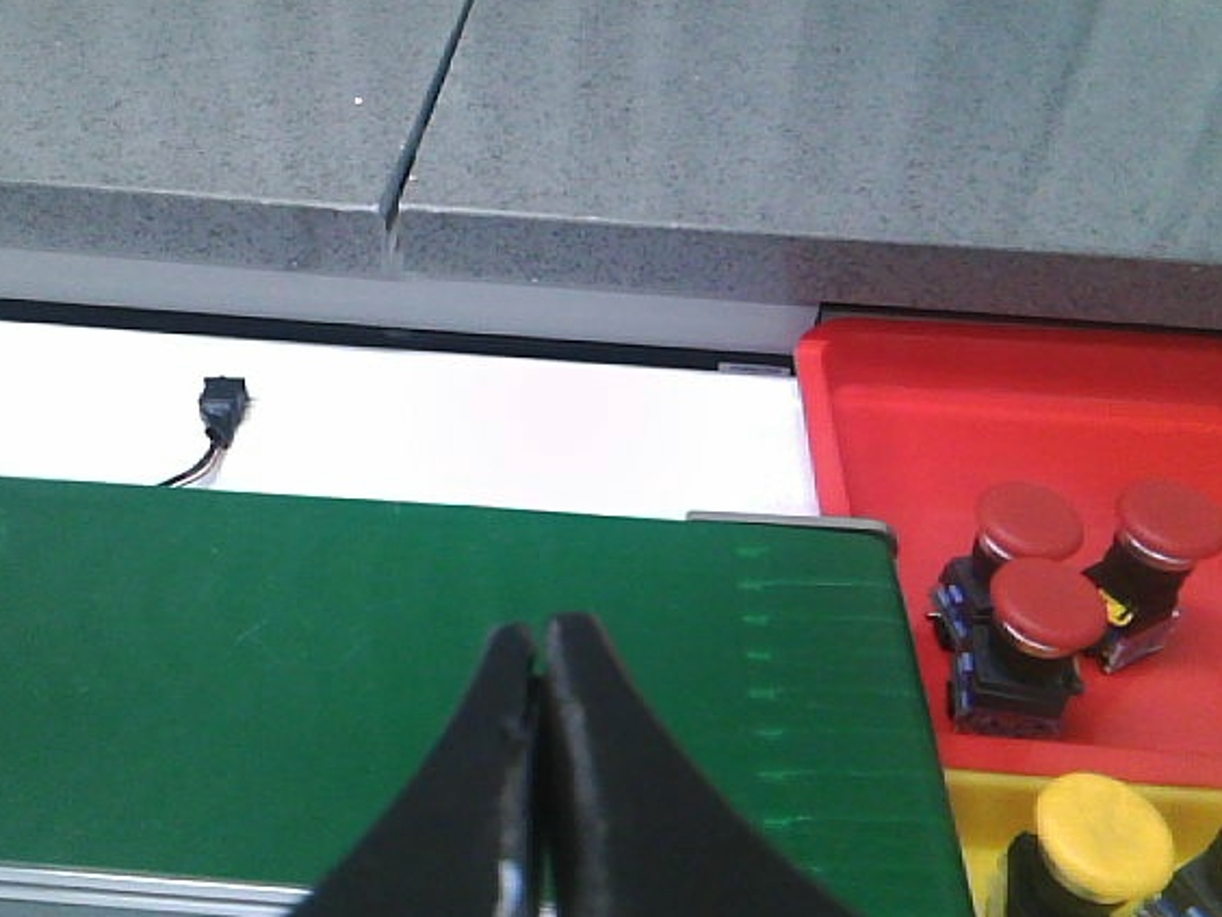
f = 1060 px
farther from camera (the yellow button at [1106, 840] vs the yellow tray at [995, 805]) = yellow tray
width across the red button at [1051, 612] (inches) = 1.4
nearer of the red tray at [926, 415] and the red button at [1051, 612] = red button
the small black connector at [224, 399] camera distance (inches) = 21.1
the yellow tray at [995, 805] to the small black connector at [224, 399] straight line (inches) = 15.0
the yellow button at [1106, 840] width estimate (inches) = 1.4
